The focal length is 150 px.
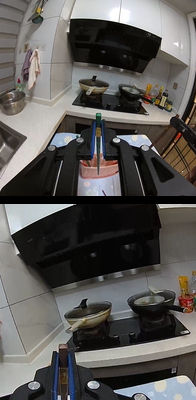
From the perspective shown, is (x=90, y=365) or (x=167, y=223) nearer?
(x=90, y=365)

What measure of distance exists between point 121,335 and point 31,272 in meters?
0.746

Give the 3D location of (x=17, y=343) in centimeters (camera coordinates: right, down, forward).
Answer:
(-45.4, 23.6, 75.0)

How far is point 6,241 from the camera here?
774mm

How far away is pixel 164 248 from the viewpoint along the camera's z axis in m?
1.074

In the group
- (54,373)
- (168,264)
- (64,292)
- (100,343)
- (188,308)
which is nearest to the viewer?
(54,373)

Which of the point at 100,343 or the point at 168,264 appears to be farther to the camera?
the point at 168,264

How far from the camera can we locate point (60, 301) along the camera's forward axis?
1.285 meters

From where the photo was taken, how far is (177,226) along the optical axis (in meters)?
1.012

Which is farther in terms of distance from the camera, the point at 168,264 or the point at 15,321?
the point at 168,264

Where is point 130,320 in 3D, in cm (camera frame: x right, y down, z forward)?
(24.6, 13.1, 111.3)

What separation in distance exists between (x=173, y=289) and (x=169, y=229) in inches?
19.28

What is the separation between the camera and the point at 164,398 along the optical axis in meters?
0.414

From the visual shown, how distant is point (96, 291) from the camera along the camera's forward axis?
122.1 cm

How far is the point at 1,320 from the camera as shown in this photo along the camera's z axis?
28.94 inches

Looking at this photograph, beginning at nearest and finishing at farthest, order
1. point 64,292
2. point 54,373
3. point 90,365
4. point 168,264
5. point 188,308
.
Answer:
1. point 54,373
2. point 90,365
3. point 188,308
4. point 168,264
5. point 64,292

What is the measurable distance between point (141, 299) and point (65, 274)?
22.74 inches

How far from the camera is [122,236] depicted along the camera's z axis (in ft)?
2.713

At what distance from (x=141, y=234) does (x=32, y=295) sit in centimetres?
82.1

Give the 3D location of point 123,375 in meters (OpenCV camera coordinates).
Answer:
(0.142, 0.359, 0.685)

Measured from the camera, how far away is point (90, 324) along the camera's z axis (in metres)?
0.886

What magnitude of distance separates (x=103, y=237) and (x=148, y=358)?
26.35 inches

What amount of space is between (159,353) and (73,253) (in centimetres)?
77.4
